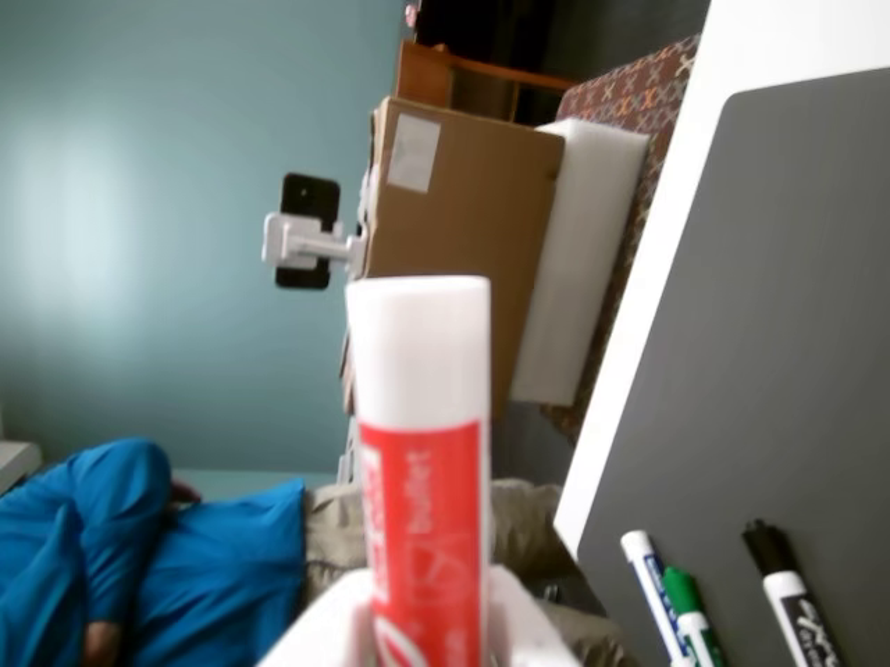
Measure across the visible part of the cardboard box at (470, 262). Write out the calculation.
Real size ≈ 21.2 cm
Endpoints: (370, 241), (535, 277)
Size in pixels = √((535 - 370)² + (277 - 241)²) = 169 px
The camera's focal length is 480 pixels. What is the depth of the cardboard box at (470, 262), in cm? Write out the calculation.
Depth = focal length × real size / size in pixels = 480 × 21.2 / 169 = 60.2 cm
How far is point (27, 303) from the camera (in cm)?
247.0
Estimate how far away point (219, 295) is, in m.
2.619
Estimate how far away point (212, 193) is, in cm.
242.7
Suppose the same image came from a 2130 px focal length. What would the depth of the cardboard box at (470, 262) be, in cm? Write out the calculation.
Depth = focal length × real size / size in pixels = 2130 × 21.2 / 169 = 267.2 cm
